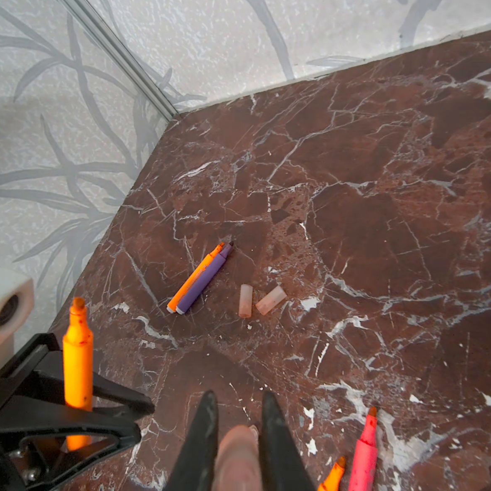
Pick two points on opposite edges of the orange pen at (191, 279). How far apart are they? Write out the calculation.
Physical size: about 11.8 cm
Opposite edges: (168, 311), (219, 244)
Size in the image = sqrt((219 - 168)^2 + (311 - 244)^2) = 84 px
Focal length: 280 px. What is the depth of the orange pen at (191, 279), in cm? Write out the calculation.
Distance = focal length * physical size / size in the image = 280 * 11.8 / 84 = 39.3 cm
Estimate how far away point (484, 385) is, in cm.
20.8
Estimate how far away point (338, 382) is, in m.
0.262
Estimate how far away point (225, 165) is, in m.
0.526
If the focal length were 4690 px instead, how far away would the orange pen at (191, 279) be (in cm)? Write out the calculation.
Distance = focal length * physical size / size in the image = 4690 * 11.8 / 84 = 658.8 cm
